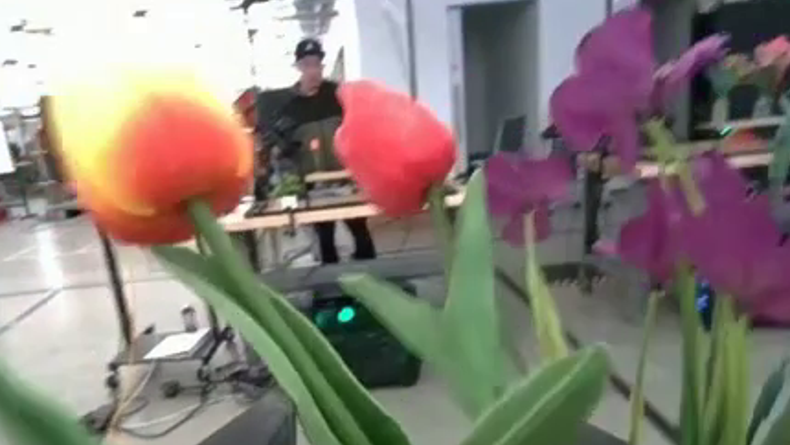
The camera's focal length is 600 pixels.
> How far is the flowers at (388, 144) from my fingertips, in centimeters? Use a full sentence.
The straight-line distance between the gripper tips and the flowers at (388, 144) is 10.4 centimetres.
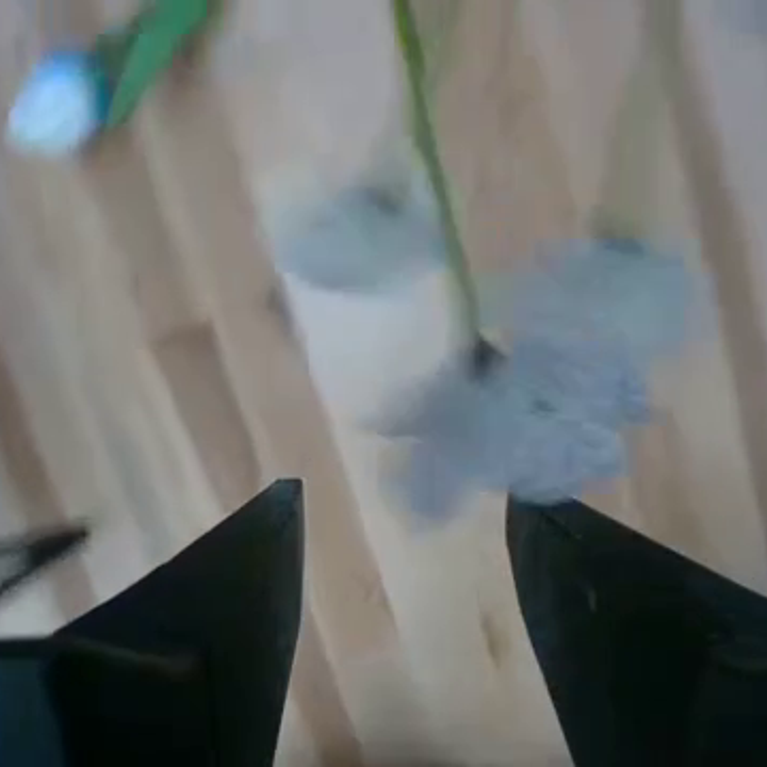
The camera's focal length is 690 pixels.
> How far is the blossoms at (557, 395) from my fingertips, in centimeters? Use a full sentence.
The straight-line distance between the gripper tips and the blossoms at (557, 395) is 21.9 centimetres.
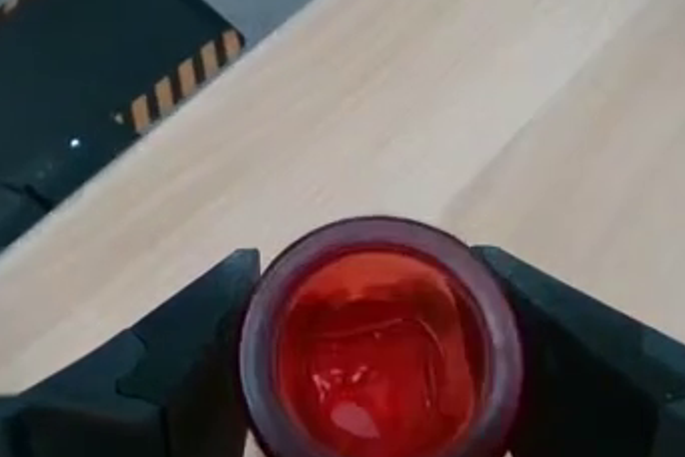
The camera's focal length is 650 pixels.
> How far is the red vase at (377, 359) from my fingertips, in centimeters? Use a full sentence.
The straight-line distance between the gripper tips and the red vase at (377, 359) is 2.6 centimetres.
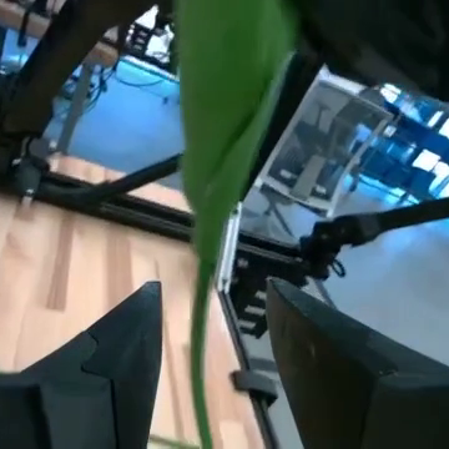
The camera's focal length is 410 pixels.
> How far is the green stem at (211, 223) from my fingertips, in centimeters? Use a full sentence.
The straight-line distance between the gripper tips and the green stem at (211, 223) is 2.5 centimetres.
